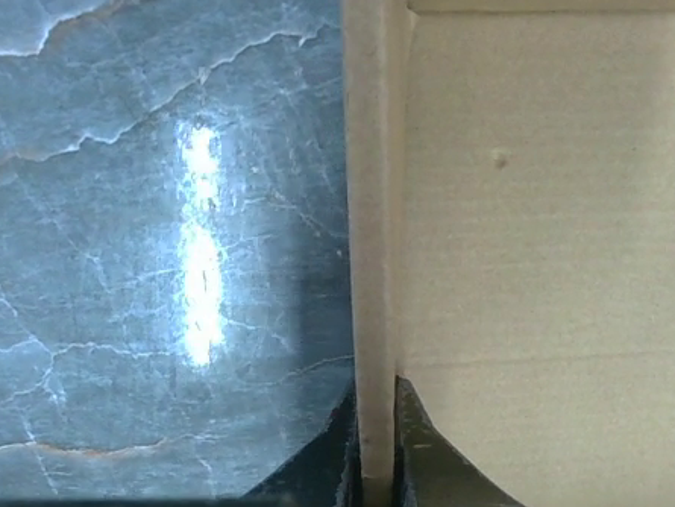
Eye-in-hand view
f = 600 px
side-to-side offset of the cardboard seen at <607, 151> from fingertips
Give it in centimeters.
Estimate: 5.2 centimeters to the right.
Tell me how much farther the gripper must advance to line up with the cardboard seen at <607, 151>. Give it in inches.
Roughly 1.4 inches ahead of the tips.
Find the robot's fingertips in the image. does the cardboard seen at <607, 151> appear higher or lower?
In the image, the cardboard seen at <607, 151> appears higher than the robot's fingertips.
